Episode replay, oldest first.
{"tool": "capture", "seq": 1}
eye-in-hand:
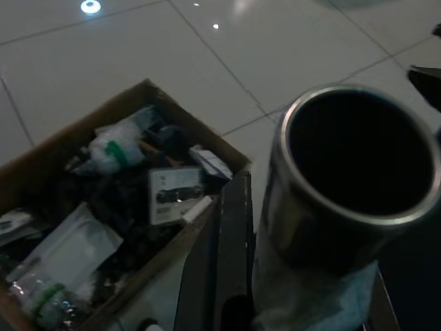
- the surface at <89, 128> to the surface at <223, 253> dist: 72.1 centimeters.
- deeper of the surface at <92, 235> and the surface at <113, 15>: The surface at <113, 15>.
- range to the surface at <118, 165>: 67.9 centimeters.
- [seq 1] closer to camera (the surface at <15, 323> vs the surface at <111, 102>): The surface at <15, 323>.
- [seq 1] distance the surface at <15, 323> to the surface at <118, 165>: 28.1 centimeters.
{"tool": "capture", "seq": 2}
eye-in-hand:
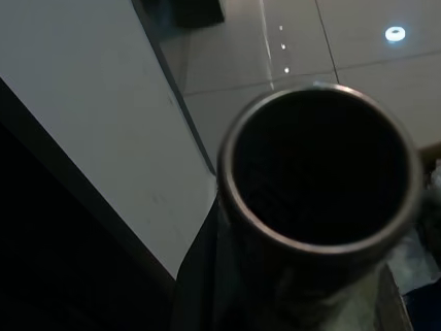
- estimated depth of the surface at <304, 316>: 6.8 centimeters.
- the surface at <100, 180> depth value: 50.6 centimeters.
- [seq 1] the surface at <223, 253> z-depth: 7.2 centimeters.
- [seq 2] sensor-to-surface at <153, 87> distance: 73.3 centimeters.
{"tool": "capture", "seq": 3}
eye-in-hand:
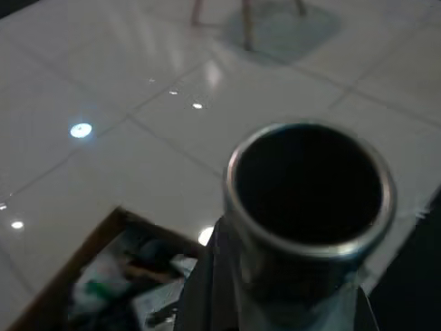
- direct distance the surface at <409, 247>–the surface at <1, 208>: 110.6 centimeters.
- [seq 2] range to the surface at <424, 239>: 71.1 centimeters.
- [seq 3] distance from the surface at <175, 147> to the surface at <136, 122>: 19.3 centimeters.
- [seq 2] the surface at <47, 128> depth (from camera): 41.4 centimeters.
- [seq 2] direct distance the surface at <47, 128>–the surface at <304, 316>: 39.6 centimeters.
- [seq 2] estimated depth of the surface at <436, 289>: 69.7 centimeters.
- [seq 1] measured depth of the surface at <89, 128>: 74.0 centimeters.
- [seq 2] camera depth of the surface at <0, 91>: 35.4 centimeters.
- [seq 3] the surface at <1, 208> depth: 107.0 centimeters.
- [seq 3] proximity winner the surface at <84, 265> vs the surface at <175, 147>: The surface at <84, 265>.
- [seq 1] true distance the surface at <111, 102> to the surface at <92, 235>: 25.7 centimeters.
